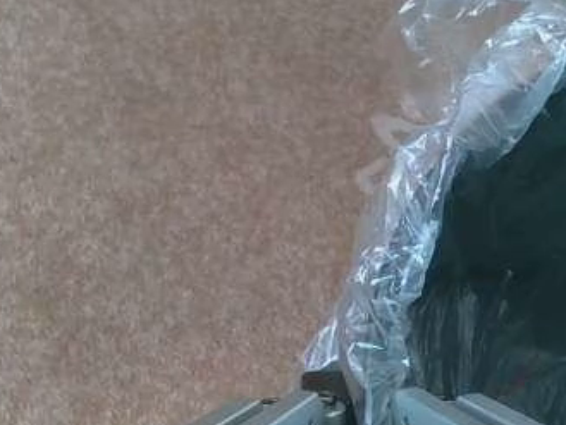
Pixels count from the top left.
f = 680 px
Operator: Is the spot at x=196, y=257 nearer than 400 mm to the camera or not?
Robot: No
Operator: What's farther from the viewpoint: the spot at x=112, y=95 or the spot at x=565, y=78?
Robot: spot at x=112, y=95
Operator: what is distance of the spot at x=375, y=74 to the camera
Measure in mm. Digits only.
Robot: 606
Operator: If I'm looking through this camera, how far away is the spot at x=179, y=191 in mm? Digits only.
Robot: 514
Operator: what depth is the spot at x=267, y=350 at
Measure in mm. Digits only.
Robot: 471
